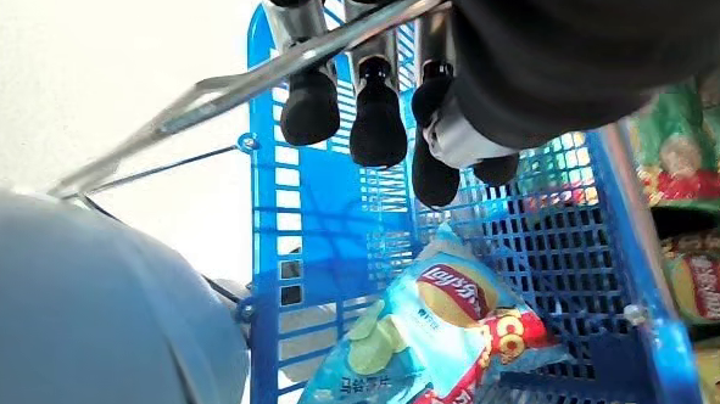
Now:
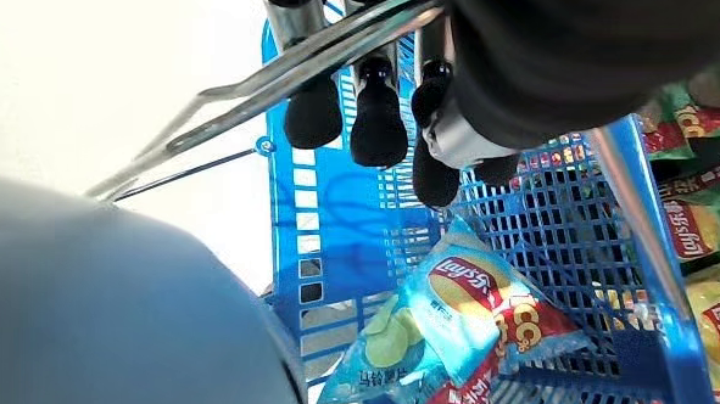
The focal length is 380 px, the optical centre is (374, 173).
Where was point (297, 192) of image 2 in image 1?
[279, 192]
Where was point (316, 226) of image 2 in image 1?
[298, 227]
